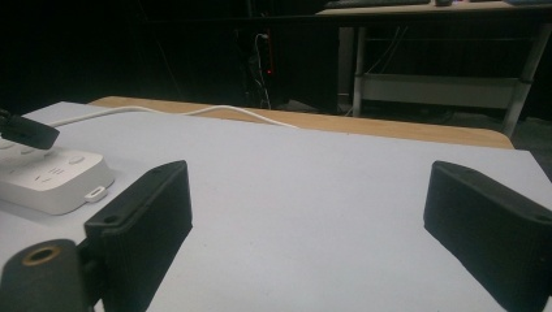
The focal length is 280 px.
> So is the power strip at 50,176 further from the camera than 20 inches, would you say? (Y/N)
N.
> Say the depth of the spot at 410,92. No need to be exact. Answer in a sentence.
That's 65 inches.
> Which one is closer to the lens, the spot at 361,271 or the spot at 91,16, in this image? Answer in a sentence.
The spot at 361,271 is the nearer one.
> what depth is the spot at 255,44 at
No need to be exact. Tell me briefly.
Looks like 76 inches.
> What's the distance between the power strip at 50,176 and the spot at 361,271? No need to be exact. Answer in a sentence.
My estimate is 12 inches.
